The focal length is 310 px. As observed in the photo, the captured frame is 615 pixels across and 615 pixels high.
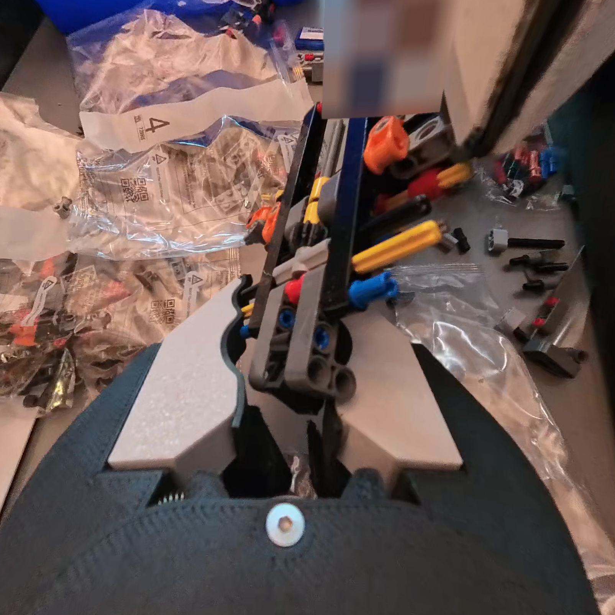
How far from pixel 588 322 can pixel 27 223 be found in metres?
0.38

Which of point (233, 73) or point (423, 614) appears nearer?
point (423, 614)

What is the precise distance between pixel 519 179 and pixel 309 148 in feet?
0.58

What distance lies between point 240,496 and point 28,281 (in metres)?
0.21

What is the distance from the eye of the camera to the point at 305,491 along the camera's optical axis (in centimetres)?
16.3

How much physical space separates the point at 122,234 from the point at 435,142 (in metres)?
0.21

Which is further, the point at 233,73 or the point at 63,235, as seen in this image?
the point at 233,73

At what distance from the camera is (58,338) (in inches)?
7.09

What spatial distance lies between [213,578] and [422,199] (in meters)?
0.08

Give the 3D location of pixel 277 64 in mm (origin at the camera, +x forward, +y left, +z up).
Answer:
(265, 27, 209)

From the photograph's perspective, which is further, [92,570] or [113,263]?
[113,263]

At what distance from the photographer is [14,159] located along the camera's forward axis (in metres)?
0.23

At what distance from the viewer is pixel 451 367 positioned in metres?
0.18

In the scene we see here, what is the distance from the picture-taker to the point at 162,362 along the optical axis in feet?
0.27

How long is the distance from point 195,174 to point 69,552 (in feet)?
0.76

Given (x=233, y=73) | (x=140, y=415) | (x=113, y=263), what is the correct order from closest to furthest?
(x=140, y=415), (x=113, y=263), (x=233, y=73)

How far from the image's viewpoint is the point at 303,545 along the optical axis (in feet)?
0.15

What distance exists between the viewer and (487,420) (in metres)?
0.07

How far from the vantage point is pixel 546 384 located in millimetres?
177

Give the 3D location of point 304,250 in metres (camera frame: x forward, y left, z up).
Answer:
(0.087, 0.001, 0.016)

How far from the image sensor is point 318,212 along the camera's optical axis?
0.302 ft

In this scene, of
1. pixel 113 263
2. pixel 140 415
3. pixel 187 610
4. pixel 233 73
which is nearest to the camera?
pixel 187 610

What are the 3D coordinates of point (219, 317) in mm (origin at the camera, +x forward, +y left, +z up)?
(102, 30, -3)
